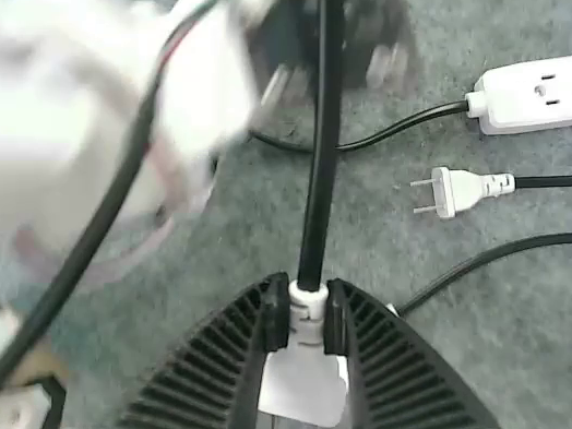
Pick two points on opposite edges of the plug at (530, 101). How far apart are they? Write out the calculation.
True size: about 3.2 cm
Edge pixels: (525, 62), (534, 130)
Size in the image = sqrt((534 - 525)^2 + (130 - 62)^2) = 69 px
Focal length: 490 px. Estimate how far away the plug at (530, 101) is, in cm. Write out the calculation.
Distance = focal length * true size / size in the image = 490 * 3.2 / 69 = 22.7 cm
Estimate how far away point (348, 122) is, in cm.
24.4
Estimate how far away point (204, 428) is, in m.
0.081
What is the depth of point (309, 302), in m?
0.127
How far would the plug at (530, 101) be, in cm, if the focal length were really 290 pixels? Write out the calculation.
Distance = focal length * true size / size in the image = 290 * 3.2 / 69 = 13.4 cm
